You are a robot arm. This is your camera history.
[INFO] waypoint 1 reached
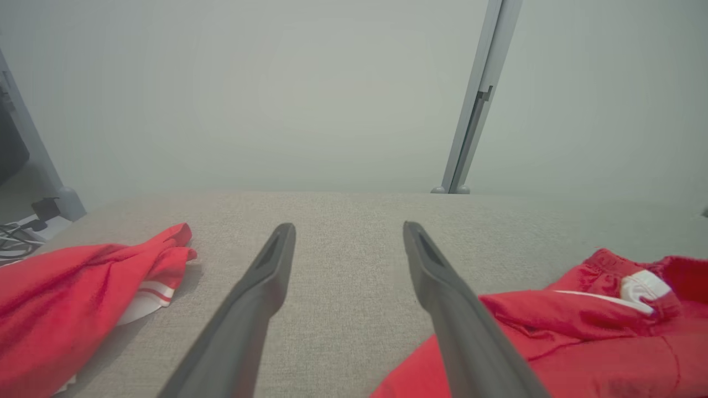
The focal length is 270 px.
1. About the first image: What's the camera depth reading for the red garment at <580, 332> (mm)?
196
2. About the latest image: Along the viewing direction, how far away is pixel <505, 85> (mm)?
628
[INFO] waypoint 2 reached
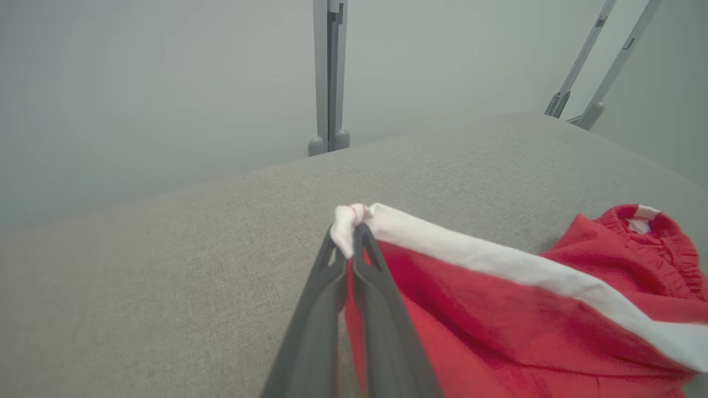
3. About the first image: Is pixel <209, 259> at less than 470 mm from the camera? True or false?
true
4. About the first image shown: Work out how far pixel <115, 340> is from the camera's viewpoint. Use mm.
198
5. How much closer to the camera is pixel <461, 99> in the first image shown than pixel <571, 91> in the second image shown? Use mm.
428
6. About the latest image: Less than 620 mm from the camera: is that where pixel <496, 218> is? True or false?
true
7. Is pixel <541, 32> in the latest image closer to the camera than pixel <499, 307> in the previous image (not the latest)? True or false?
false
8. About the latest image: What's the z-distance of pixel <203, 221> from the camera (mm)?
260
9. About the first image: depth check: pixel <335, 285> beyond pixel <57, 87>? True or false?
false
